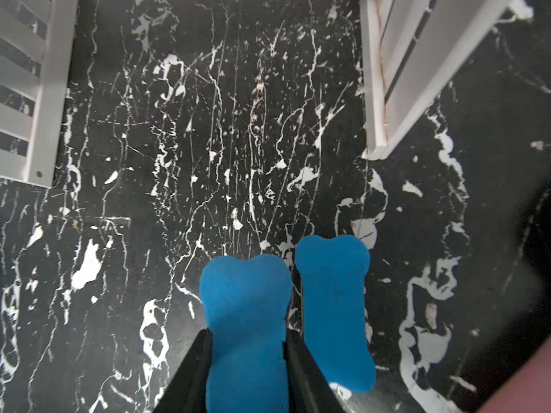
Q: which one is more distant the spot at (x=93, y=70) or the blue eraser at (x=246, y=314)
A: The spot at (x=93, y=70).
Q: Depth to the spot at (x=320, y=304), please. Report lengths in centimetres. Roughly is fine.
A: 13 cm.
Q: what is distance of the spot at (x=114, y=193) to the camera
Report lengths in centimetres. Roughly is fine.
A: 18 cm.
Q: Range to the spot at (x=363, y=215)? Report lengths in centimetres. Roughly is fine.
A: 15 cm.
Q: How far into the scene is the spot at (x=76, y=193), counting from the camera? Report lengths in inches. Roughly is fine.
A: 8 in.
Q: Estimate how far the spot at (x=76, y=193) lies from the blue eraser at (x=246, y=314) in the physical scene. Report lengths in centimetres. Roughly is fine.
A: 21 cm.
